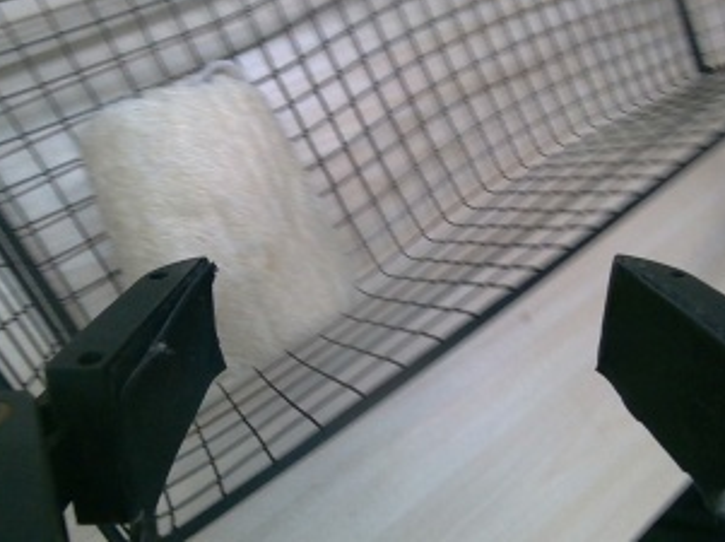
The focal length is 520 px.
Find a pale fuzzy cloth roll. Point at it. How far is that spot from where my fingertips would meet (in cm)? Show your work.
Where the fingertips would meet: at (403, 287), depth ≈ 11.4 cm
Pale fuzzy cloth roll: at (203, 196), depth ≈ 13.5 cm
Ahead = object depth − fingertip depth = 13.5 − 11.4 = 2.1 cm
Right of the fingertips ≈ -5.0 cm
Down from the fingertips ≈ -2.2 cm
Total distance = √(ahead² + right² + down²) = √(2.1² + (-5.0)² + (-2.2)²) = 5.9 cm
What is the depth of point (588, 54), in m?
0.275
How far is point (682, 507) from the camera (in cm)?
37.4
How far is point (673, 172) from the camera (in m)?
0.182
